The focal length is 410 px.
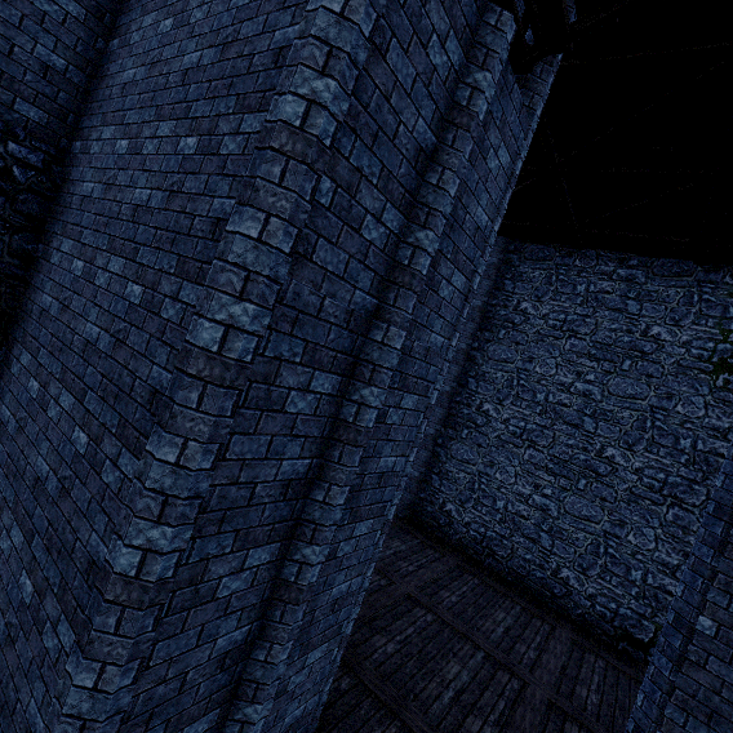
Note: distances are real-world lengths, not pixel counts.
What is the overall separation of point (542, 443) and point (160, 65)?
12090 mm

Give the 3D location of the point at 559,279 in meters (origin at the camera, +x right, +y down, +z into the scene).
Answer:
(5.92, -2.69, 12.65)

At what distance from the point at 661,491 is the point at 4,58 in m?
14.9

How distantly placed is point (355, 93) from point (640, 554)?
12326mm

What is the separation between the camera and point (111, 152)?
4.81 metres

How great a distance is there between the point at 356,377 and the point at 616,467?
1036 cm

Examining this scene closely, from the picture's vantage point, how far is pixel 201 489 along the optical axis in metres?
2.73

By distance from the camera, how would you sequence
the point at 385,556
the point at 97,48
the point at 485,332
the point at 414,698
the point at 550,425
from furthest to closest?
the point at 485,332 > the point at 550,425 > the point at 385,556 > the point at 414,698 > the point at 97,48

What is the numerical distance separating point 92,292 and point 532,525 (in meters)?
12.0

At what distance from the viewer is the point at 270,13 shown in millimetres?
3466

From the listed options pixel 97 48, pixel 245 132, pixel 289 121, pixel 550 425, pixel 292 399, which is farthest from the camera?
pixel 550 425

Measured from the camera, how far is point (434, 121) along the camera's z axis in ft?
11.3

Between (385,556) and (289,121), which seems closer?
(289,121)

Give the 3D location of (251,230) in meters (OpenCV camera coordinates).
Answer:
(-0.72, -0.85, 2.54)

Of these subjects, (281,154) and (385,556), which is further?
(385,556)

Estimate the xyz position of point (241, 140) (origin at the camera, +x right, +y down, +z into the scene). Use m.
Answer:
(-1.04, -1.90, 3.36)

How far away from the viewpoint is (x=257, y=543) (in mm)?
3346

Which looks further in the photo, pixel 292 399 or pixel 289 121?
pixel 292 399

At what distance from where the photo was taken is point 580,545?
11.3 meters

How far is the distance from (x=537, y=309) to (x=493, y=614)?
846cm

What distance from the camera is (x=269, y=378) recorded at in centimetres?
289

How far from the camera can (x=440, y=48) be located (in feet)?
10.6

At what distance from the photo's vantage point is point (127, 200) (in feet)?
14.2
